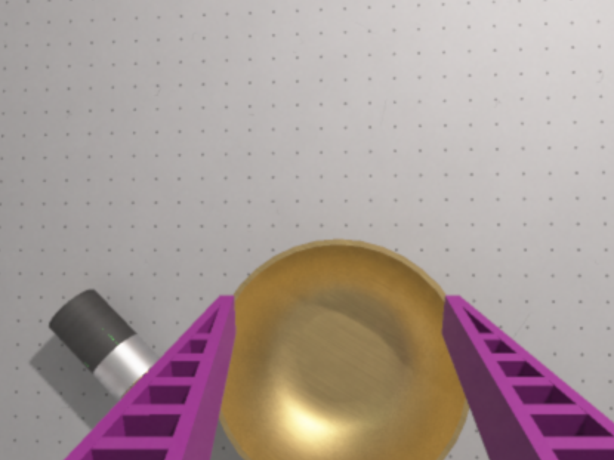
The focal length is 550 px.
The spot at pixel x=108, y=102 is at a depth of 35 cm.
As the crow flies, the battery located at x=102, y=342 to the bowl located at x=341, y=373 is 14 cm.
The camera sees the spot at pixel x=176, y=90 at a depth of 35 cm.
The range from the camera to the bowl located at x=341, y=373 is 33 cm.
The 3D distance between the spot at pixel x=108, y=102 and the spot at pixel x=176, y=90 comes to 5 cm.
